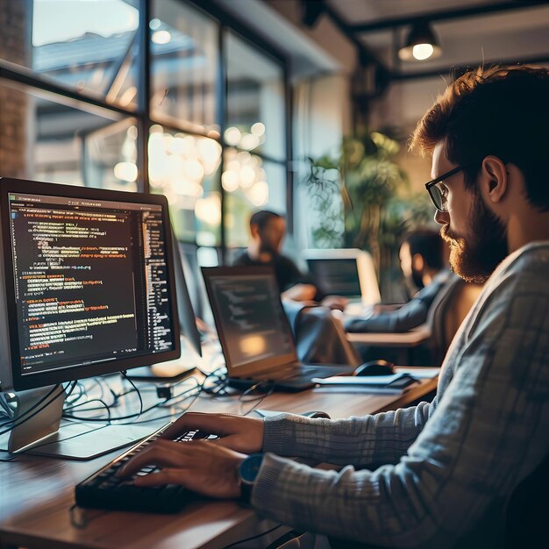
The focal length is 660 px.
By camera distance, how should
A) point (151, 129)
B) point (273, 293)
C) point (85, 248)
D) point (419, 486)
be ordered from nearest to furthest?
point (419, 486)
point (85, 248)
point (273, 293)
point (151, 129)

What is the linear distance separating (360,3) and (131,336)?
5.40m

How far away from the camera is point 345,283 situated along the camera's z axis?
4.65 meters

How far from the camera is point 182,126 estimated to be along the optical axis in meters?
4.63

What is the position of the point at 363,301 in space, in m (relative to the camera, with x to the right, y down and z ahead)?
(0.63, 0.19, 4.67)

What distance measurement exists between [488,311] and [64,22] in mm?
3707

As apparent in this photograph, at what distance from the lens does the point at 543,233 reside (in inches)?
37.8

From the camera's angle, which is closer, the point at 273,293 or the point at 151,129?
the point at 273,293

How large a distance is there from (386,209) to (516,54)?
2.23 metres

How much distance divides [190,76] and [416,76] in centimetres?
287

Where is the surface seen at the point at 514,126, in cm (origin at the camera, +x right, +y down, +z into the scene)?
(35, -22, 96)

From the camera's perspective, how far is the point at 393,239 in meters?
6.43

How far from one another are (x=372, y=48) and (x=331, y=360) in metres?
5.76

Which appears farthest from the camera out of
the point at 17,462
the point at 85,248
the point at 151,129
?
the point at 151,129

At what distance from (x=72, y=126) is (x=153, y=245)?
32.0 feet

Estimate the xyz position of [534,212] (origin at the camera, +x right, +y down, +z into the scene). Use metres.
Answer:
(0.38, -0.09, 0.96)

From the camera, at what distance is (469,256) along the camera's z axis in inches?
42.8

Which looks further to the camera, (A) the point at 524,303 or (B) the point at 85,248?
(B) the point at 85,248

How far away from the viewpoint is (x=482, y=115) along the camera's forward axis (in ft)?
3.29

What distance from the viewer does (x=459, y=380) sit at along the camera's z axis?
0.84 m

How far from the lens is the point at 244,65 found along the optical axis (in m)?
5.94

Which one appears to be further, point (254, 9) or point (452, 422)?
point (254, 9)

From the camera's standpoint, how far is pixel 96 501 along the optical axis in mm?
917
